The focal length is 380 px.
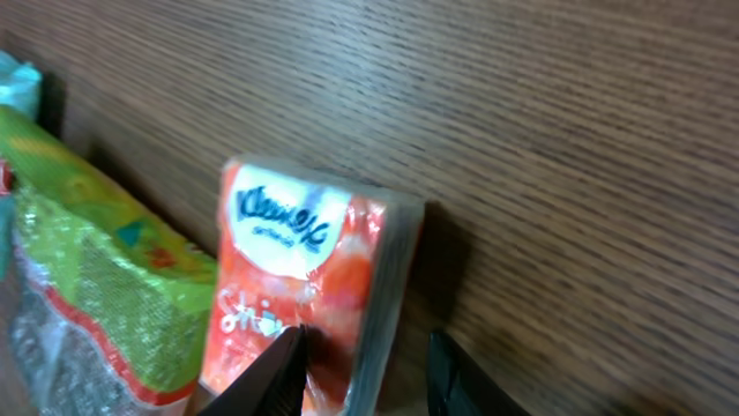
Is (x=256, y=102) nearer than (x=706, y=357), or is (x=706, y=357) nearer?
(x=706, y=357)

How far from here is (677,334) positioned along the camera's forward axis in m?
0.080

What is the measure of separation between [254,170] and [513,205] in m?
0.067

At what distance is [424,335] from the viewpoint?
0.355 feet

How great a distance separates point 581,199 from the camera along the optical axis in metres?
0.087

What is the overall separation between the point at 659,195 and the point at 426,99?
0.059m

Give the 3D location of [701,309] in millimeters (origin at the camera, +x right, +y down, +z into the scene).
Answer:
(71, 21, 78)

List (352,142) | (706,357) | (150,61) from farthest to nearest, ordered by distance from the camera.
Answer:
(150,61) → (352,142) → (706,357)

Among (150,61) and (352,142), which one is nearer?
(352,142)

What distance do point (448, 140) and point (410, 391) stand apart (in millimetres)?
74

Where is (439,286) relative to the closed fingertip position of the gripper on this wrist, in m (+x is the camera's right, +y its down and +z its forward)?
(0.021, -0.013, 0.010)

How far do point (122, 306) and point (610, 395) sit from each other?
0.157 m

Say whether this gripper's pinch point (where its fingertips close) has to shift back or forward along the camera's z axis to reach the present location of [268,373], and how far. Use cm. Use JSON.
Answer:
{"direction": "back", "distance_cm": 2.7}

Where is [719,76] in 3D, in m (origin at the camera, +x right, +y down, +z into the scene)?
(0.071, -0.026, 0.074)

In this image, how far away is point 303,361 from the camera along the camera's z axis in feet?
0.301

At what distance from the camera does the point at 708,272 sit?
7.7 centimetres

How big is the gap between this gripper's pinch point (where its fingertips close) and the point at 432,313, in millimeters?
23

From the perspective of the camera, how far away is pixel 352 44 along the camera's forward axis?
0.369 ft

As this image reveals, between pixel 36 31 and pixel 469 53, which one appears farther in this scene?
pixel 36 31

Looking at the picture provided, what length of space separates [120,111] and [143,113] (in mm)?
18

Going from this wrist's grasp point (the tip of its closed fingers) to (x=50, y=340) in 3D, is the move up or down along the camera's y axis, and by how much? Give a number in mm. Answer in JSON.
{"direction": "down", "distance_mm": 25}

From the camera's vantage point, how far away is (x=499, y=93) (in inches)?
3.70

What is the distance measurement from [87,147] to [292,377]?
0.179 m

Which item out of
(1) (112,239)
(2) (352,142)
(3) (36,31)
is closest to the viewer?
(2) (352,142)

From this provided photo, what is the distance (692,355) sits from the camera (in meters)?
0.079

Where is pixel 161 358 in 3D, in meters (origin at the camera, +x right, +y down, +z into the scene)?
(-0.075, 0.056, 0.136)

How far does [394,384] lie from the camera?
0.114 meters
